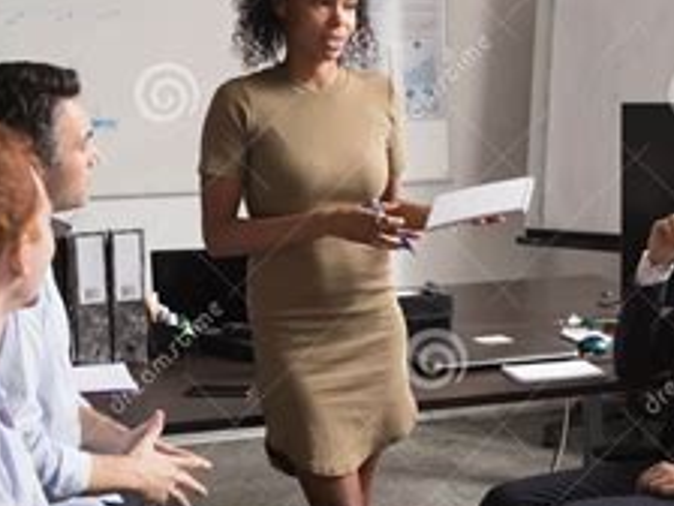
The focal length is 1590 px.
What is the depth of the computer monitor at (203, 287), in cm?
372.9
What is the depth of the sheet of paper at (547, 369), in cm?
321.9
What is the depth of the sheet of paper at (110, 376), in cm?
301.8
